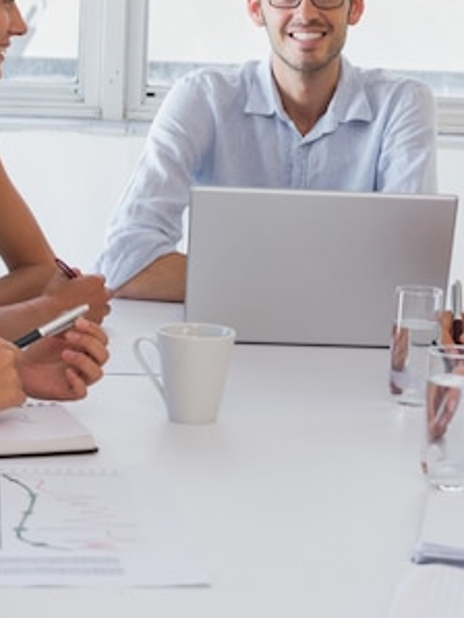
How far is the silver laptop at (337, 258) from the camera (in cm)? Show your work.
Opposite edges: (187, 265), (450, 273)
Physical span ~ 36.2 cm
Span in pixels = sqrt((450 - 187)**2 + (273 - 265)**2) = 263 px
Focal length ~ 1530 px
Distance from the camera = focal length * physical span / span in pixels = 1530 * 36.2 / 263 = 210.6 cm
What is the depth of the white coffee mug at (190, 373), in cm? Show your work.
Opposite edges: (132, 344), (235, 343)
Physical span ~ 11.3 cm
Span in pixels = sqrt((235 - 132)**2 + (344 - 343)**2) = 103 px
Distance from the camera = focal length * physical span / span in pixels = 1530 * 11.3 / 103 = 167.9 cm
